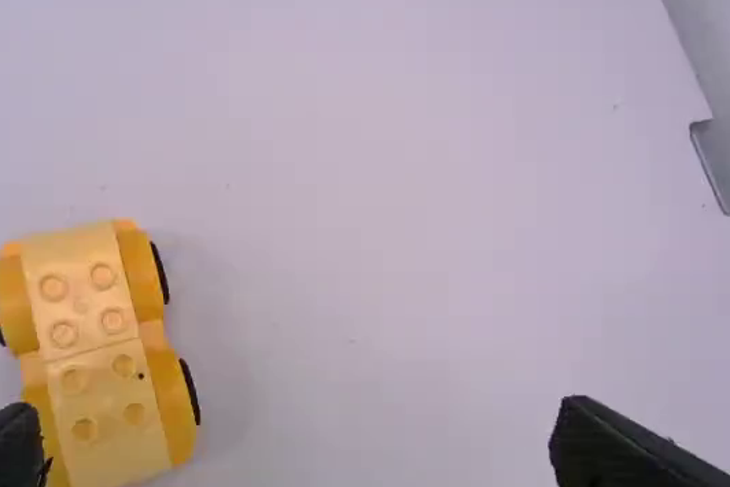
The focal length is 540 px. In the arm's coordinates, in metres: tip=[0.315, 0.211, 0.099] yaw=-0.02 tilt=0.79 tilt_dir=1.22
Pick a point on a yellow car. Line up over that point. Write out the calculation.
Yellow car: pixel (87, 379)
Spot straight below the gripper: (202, 410)
Error right in the picture ≈ -0.041 m
Error up in the picture ≈ 0.011 m
Picture right, in the arm's axes = (cos(yaw), sin(yaw)) = (cos(-0.02), sin(-0.02)) = (1.000, -0.020)
Picture up, in the arm's axes = (-sin(yaw), cos(yaw)) = (0.020, 1.000)
Move = error right × picture right + error up × picture up = -0.041 × (1.000, -0.020) + 0.011 × (0.020, 1.000) = (-0.041, 0.012) m
Goal = tip + move = (0.315, 0.211) + (-0.041, 0.012) = (0.274, 0.223) m
Distance to move = √((-0.041)² + 0.012²) = 0.043 m
Lined up already (within 0.02 m)? 0.043 ≥ 0.02, so no
